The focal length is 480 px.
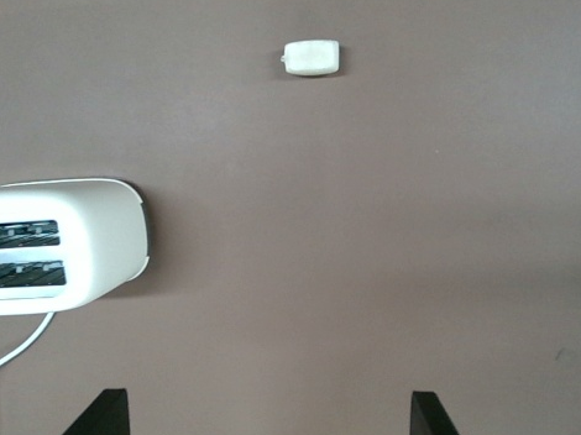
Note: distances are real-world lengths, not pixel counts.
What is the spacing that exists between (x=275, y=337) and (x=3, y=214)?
1.156ft

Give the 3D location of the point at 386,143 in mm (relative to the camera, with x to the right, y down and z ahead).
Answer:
(119, -91, 598)

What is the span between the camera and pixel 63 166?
2.082 ft

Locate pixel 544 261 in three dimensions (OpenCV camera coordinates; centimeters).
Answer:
(32.5, 5.6, 60.1)

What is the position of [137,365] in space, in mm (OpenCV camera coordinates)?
(-213, 207, 663)

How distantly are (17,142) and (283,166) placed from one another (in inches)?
13.82

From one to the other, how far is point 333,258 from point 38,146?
412 millimetres

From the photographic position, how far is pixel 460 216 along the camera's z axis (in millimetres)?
602

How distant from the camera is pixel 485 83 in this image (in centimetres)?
58.0

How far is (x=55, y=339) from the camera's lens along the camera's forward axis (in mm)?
668

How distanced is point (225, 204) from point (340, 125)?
0.582 ft

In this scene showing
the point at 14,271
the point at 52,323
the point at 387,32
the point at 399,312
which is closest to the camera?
the point at 14,271

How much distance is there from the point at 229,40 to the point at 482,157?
0.344 m

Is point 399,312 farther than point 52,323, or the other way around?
point 52,323

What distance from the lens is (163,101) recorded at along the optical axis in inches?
24.15

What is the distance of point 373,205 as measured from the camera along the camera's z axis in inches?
23.98

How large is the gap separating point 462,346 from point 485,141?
268mm

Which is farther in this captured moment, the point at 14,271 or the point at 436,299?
the point at 436,299

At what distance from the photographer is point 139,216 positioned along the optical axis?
605 millimetres

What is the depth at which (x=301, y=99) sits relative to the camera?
60.0 cm

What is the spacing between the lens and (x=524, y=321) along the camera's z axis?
61.3 cm

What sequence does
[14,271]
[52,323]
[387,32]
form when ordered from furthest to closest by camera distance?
[52,323] → [387,32] → [14,271]
